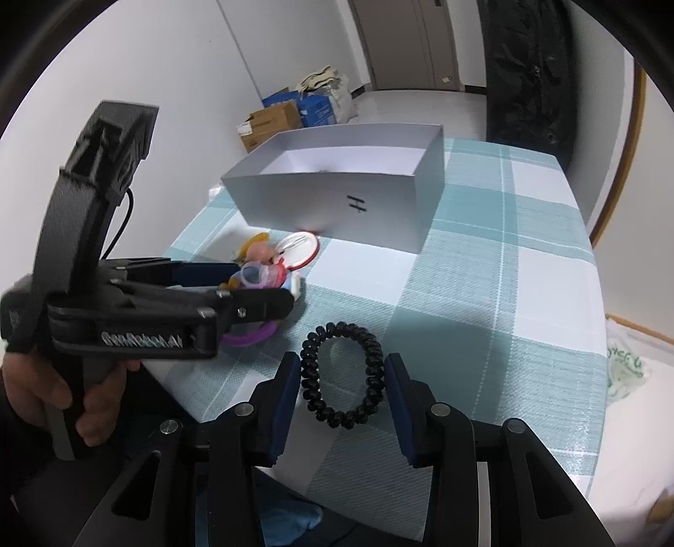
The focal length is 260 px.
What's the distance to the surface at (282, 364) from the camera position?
10.4 cm

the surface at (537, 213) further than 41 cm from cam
No

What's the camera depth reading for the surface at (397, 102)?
159.5 cm

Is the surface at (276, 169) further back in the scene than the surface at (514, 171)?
Yes

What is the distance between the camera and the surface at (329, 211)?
18.2 cm

